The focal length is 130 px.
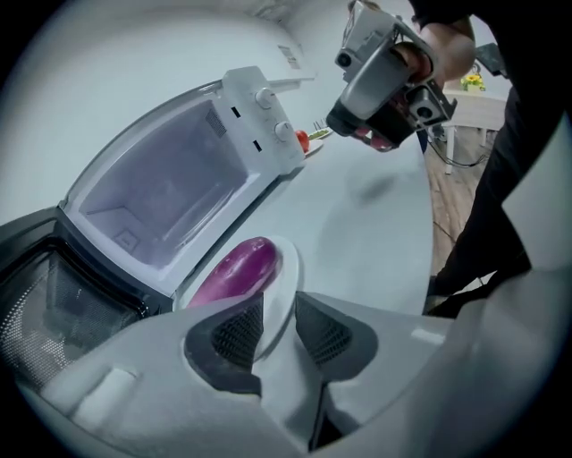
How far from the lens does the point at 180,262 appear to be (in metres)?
0.198

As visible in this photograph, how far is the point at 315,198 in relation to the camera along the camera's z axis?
21.5 centimetres

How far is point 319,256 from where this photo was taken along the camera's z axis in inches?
5.48

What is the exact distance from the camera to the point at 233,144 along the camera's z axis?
0.804 feet

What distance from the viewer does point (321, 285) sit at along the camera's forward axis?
11.6cm

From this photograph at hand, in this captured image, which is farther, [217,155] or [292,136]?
[217,155]

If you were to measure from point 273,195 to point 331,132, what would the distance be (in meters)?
0.394

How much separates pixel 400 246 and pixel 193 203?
0.541 meters

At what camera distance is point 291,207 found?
0.751 ft

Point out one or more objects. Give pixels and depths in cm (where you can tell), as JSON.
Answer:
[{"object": "white plate", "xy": [288, 269]}, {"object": "open microwave", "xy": [171, 189], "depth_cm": 36.2}, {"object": "purple eggplant", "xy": [237, 271], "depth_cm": 13.2}]

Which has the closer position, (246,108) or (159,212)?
(246,108)

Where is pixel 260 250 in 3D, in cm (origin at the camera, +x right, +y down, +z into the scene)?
(-2.5, 2.6, 14.4)

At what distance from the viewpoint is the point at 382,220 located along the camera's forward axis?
0.128 metres

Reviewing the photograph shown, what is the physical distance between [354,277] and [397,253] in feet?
0.149

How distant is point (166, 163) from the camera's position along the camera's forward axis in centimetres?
32.6

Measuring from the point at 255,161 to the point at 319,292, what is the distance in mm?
268

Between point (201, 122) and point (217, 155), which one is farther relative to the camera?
point (217, 155)

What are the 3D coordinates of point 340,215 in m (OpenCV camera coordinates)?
(0.072, -0.015, 0.165)
